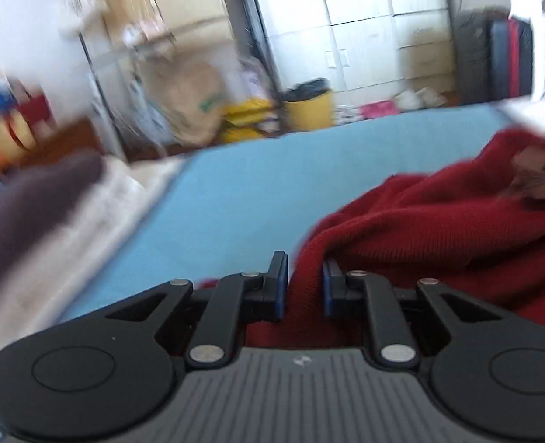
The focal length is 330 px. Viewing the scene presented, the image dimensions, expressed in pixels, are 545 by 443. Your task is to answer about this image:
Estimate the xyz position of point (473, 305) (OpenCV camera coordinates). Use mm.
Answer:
(54, 25, 75)

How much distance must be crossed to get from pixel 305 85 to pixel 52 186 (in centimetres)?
128.3

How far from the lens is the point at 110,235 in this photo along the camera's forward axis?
1.361ft

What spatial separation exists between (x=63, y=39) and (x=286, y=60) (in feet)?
4.146

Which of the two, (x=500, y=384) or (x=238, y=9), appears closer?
(x=500, y=384)

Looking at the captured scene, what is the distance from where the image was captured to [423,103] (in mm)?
1465

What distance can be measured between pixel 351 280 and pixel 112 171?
455 millimetres

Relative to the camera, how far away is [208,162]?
52.2 centimetres

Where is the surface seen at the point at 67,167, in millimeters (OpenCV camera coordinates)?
(-287, -66, 383)

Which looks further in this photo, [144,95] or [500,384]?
[144,95]

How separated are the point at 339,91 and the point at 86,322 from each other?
1.775 metres

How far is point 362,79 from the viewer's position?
1597 millimetres

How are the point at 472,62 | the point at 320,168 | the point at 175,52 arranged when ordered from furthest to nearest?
1. the point at 175,52
2. the point at 472,62
3. the point at 320,168

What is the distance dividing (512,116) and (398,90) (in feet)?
4.703

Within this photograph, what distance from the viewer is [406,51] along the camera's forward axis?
1.495 meters

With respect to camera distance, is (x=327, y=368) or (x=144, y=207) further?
(x=144, y=207)

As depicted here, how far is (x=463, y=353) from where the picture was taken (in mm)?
57

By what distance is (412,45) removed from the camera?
1474 mm

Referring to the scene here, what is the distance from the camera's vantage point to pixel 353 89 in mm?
1631

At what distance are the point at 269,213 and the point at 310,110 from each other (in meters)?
1.136

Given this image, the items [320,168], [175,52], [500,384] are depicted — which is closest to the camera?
[500,384]

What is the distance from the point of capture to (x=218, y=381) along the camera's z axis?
2.23 inches

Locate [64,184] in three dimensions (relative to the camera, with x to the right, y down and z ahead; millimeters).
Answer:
(-279, -41, 368)
